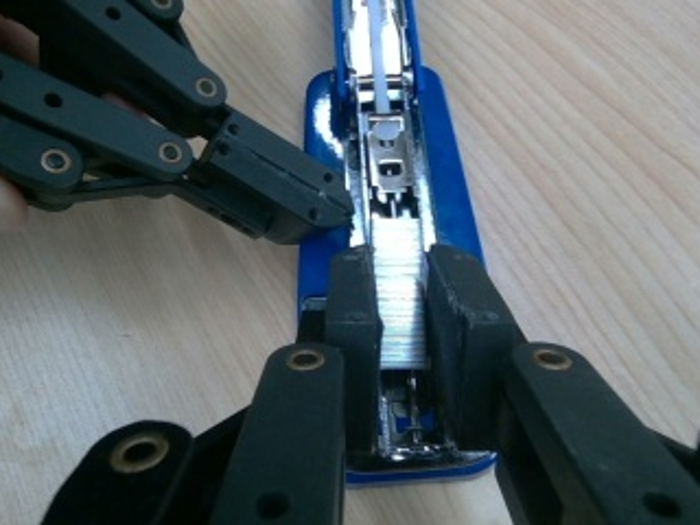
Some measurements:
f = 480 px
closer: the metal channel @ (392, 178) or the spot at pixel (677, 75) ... metal channel @ (392, 178)
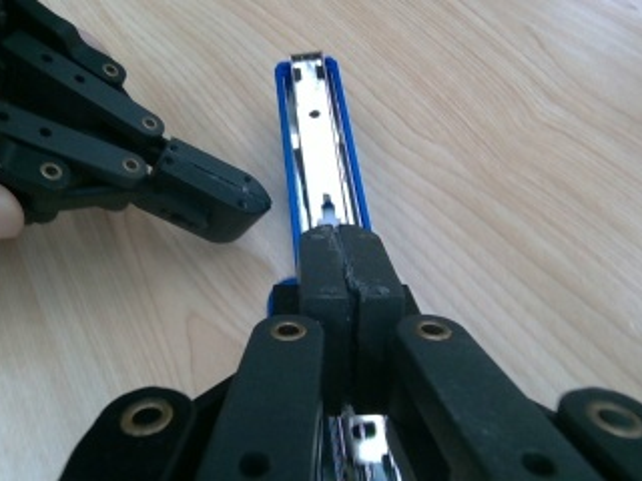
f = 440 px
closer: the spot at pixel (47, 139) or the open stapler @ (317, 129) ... spot at pixel (47, 139)
